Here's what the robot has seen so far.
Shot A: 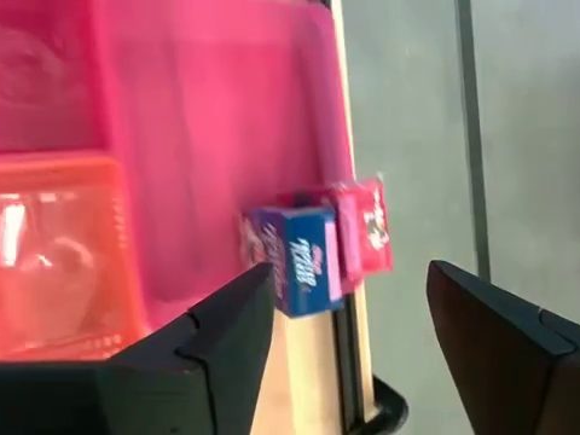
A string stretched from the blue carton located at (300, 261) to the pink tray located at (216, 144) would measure 16.3 cm.
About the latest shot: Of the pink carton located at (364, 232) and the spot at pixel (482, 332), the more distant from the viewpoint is the pink carton located at (364, 232).
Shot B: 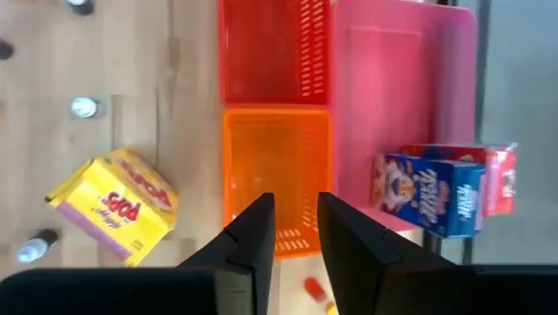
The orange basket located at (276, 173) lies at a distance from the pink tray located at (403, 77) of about 21.7 cm.
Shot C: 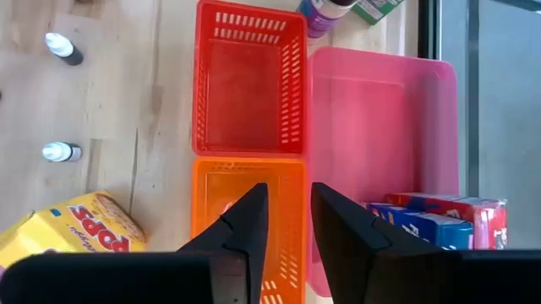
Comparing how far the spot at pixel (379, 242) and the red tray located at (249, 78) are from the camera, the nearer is the spot at pixel (379, 242).
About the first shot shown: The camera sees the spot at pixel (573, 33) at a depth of 176.5 cm.
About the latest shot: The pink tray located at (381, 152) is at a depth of 36.8 cm.
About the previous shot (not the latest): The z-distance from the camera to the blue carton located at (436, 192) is 29.7 cm.
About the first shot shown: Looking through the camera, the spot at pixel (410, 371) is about 141.8 cm away.
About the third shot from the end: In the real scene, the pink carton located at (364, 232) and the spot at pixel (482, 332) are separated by 20.7 cm, point to point.
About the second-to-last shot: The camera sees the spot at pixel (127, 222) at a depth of 19.4 cm.
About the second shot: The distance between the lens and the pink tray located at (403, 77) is 39.9 cm.
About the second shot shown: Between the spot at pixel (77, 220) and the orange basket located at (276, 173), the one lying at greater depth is the orange basket located at (276, 173).
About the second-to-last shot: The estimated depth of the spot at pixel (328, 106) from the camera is 30.5 cm.
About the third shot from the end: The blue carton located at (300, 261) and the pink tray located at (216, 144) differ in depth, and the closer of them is the blue carton.
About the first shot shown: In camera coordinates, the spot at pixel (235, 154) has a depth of 37.7 cm.
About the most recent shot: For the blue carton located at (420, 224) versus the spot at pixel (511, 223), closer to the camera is the blue carton located at (420, 224).
